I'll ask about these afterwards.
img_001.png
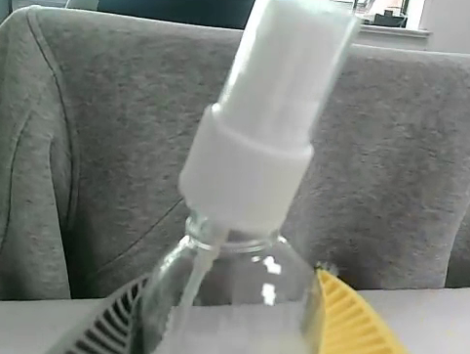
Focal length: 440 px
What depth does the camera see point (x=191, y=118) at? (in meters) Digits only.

0.328

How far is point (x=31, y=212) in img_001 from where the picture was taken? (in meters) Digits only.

0.338

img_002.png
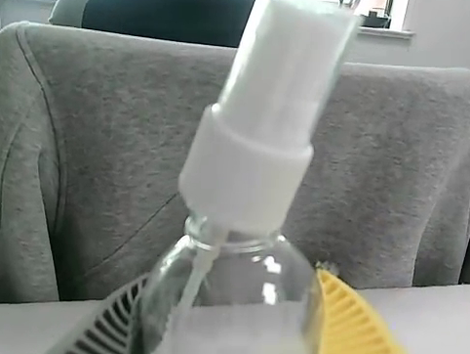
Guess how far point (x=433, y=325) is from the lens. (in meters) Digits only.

0.370

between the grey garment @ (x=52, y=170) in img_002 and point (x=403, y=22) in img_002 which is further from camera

point (x=403, y=22) in img_002

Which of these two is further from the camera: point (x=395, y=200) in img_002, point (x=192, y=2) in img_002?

point (x=192, y=2) in img_002

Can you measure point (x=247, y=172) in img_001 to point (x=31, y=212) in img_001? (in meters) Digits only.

0.305

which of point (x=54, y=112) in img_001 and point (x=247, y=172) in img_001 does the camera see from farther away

point (x=54, y=112) in img_001

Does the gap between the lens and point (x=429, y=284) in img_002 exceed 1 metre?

no

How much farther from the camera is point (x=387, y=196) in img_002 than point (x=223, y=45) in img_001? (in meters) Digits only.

0.088

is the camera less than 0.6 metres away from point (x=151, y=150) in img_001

yes

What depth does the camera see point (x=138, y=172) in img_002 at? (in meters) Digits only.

0.362

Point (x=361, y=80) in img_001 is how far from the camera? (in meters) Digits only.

0.327

